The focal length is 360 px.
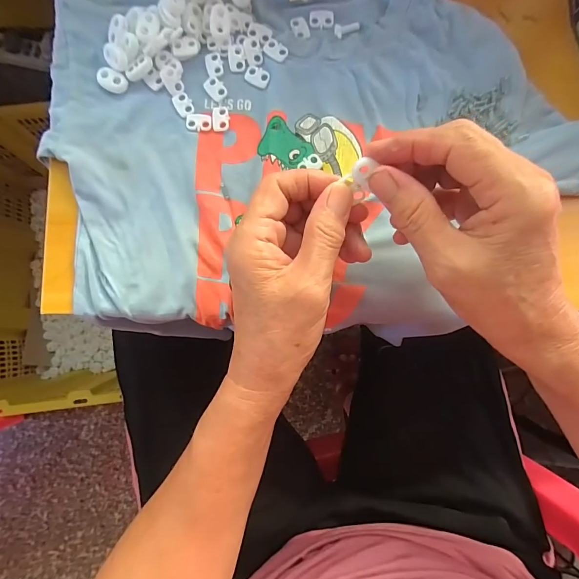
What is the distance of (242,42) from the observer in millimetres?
276

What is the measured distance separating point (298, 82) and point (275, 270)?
0.544ft

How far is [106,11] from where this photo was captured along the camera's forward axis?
275 millimetres

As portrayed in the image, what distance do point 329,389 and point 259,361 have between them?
610mm

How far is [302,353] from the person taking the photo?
0.205m

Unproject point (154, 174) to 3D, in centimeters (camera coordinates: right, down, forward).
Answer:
(-9.9, -8.5, 26.8)

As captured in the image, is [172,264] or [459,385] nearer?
[172,264]

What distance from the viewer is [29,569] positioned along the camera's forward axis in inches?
28.84

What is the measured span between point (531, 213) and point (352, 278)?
0.408 ft

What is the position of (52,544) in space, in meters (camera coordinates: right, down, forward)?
(-0.480, 0.516, 0.739)

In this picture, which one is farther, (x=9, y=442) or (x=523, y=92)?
(x=9, y=442)

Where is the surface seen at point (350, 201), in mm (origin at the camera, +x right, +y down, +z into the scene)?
(35, -51, 210)

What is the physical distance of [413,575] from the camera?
0.289m

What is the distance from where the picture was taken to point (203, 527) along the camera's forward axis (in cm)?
22.3

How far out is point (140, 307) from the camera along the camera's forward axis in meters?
0.259

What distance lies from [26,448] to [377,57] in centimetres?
93.3

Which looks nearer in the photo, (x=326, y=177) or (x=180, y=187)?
(x=326, y=177)

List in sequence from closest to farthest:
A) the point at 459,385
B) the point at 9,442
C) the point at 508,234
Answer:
the point at 508,234 < the point at 459,385 < the point at 9,442

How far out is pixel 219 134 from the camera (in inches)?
10.76

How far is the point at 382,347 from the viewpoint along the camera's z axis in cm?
41.9

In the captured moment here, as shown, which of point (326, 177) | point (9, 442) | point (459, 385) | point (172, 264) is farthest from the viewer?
point (9, 442)

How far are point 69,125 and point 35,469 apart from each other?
2.574ft

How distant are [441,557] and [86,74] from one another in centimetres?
47.9
